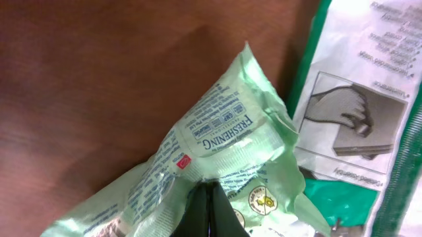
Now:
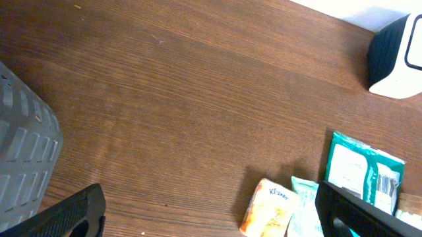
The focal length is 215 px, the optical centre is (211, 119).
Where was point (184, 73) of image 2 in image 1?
out of view
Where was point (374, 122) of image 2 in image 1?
out of view
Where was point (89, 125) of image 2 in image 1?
out of view
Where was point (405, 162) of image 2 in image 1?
out of view
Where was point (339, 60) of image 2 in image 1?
out of view
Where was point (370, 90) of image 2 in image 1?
out of view
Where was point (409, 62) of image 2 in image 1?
out of view
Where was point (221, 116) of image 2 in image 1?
out of view
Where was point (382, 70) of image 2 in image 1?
out of view
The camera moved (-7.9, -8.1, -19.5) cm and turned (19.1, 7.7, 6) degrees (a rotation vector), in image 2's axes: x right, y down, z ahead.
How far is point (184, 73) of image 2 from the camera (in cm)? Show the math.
Same point in image 1: out of view, so can't triangulate
Estimated depth ≈ 32.3 cm
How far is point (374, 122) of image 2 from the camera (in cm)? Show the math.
Same point in image 1: out of view, so can't triangulate
Estimated depth ≈ 38.6 cm
